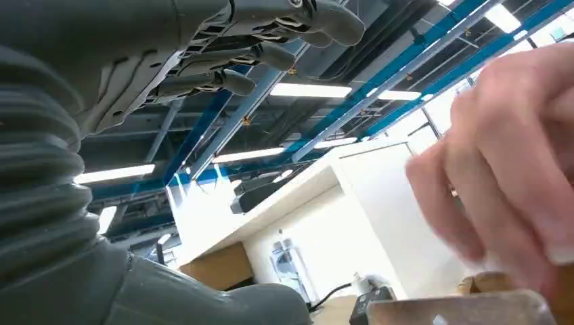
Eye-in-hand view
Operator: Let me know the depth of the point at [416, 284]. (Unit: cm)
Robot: ~34.7 centimeters
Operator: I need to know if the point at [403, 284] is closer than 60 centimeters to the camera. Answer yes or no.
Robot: yes
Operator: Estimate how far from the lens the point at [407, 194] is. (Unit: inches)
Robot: ~16.9 inches
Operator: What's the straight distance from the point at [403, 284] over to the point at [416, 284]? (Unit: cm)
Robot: ~2.1 centimeters
